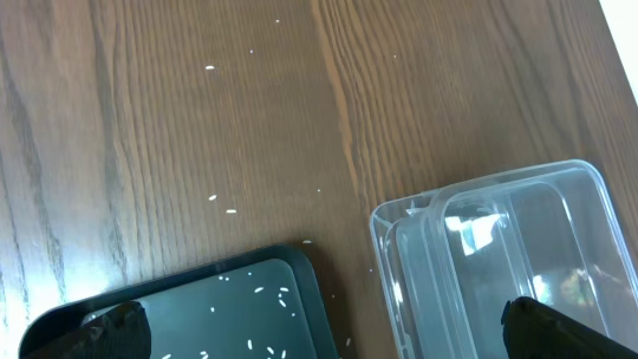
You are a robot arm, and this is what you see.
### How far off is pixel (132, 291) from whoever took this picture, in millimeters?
281 millimeters.

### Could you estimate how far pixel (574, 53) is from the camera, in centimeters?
42.2 centimeters.

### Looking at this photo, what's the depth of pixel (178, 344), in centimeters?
28.2 centimeters.

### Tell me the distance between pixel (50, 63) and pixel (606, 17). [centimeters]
57.6 centimeters.

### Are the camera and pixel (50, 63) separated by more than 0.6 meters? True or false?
False.

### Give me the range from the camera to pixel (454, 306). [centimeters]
22.8 centimeters.

